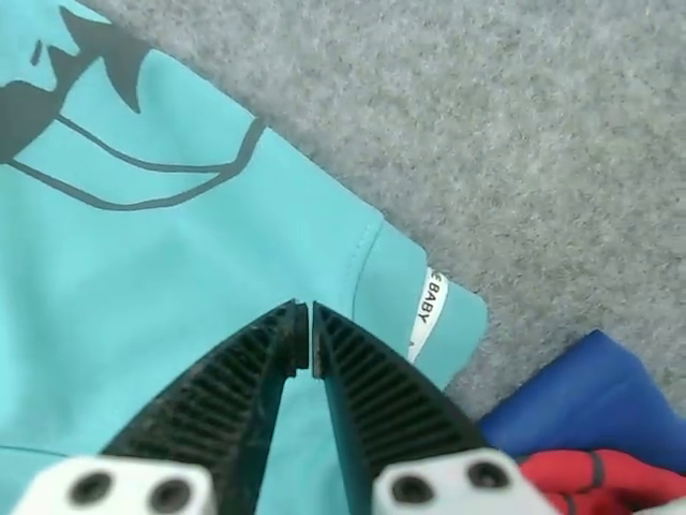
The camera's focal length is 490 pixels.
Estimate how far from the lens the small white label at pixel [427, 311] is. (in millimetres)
About 162 millimetres.
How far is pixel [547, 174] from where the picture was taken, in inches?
The depth is 6.9 inches.
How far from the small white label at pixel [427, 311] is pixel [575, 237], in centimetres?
6.5 centimetres or so.
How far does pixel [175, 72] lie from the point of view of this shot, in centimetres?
15.3 centimetres.
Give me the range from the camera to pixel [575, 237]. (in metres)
I'd say 0.180 metres.
